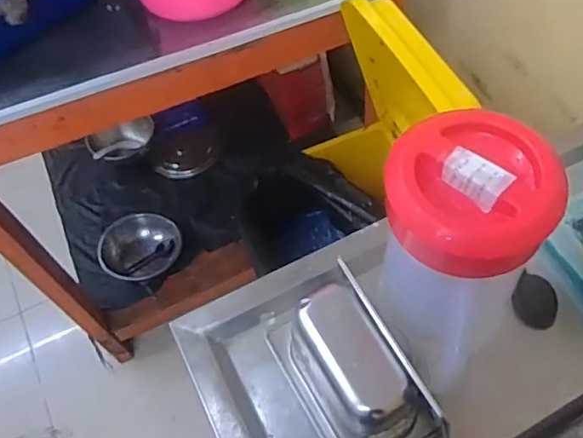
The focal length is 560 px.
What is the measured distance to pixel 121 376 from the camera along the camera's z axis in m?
1.484

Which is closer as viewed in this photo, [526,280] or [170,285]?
[526,280]

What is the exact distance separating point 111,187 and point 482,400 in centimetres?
126.2

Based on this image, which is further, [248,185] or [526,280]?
[248,185]

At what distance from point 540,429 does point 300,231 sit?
624 mm

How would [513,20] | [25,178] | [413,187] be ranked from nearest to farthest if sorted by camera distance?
[413,187] < [513,20] < [25,178]

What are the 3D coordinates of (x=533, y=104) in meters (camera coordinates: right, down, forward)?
(0.468, -0.222, 1.060)

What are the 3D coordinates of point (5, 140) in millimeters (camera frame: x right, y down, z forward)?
(-416, -114, 862)

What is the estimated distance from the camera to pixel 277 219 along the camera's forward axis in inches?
44.78

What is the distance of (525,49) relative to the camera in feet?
3.380

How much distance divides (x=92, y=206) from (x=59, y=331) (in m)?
0.425

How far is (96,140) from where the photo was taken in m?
1.601

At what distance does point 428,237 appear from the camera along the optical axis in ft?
1.251

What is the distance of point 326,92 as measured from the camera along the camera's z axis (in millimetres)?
1525

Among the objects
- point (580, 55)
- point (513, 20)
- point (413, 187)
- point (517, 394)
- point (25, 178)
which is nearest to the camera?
point (413, 187)

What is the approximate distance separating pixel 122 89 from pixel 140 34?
0.091 meters

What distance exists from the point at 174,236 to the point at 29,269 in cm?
42.5

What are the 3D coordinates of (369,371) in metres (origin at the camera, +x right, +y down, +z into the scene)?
(0.068, 0.132, 0.476)

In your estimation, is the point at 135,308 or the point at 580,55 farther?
the point at 135,308

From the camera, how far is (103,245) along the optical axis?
1.436 metres

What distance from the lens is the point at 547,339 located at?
572 mm

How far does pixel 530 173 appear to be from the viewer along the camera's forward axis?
390 mm

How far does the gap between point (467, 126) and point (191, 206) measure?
1242 mm
